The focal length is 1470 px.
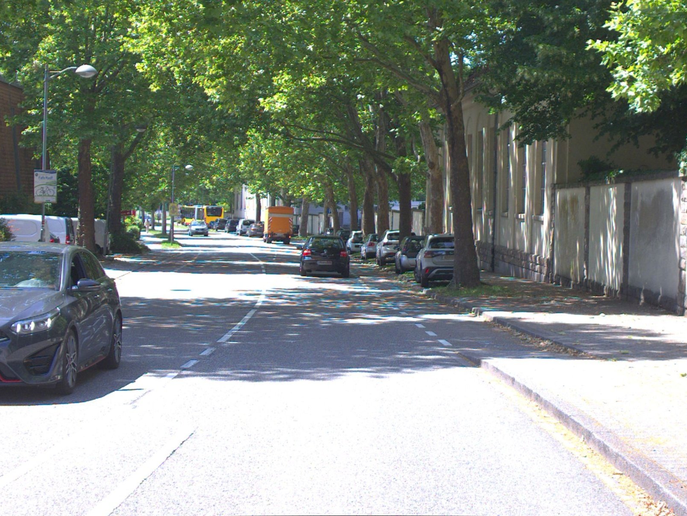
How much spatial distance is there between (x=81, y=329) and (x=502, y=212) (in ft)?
146

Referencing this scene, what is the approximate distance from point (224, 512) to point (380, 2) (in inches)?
892

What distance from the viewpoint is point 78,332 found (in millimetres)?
13918

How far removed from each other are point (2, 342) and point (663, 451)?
6.36 meters

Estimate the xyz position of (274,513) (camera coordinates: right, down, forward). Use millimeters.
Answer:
(-386, 1414, 8225)

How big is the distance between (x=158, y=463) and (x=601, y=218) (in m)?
28.8

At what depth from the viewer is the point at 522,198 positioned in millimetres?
52229

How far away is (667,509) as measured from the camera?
8342mm

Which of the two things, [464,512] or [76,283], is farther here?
[76,283]

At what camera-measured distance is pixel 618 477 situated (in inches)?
376

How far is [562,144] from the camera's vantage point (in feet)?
147

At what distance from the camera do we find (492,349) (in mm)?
20297

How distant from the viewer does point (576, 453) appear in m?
10.6

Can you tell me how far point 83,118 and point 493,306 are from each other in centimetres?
2904

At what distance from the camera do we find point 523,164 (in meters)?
52.1

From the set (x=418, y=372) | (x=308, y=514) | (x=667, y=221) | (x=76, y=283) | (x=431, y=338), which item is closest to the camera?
(x=308, y=514)

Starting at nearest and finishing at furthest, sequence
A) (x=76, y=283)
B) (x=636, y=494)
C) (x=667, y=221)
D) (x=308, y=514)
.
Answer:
(x=308, y=514)
(x=636, y=494)
(x=76, y=283)
(x=667, y=221)

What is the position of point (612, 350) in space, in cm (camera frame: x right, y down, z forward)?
(348, 119, 1906)

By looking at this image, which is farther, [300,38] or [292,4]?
[300,38]

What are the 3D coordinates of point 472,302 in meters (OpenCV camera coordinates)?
(2.81, 0.97, 32.09)

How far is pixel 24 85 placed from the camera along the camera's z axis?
226 feet

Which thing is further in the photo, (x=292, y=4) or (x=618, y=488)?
(x=292, y=4)

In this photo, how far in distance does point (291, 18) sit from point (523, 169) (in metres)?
22.6
